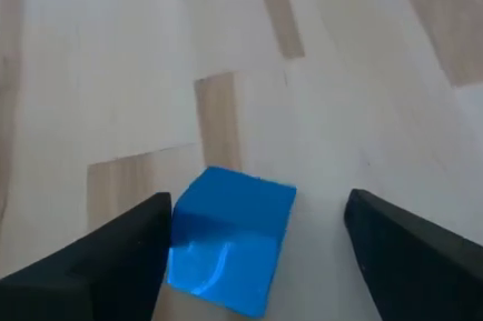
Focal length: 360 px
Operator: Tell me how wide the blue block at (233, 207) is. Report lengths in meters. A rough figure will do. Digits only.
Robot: 0.03
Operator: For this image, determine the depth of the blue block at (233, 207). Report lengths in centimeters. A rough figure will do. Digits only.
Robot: 9
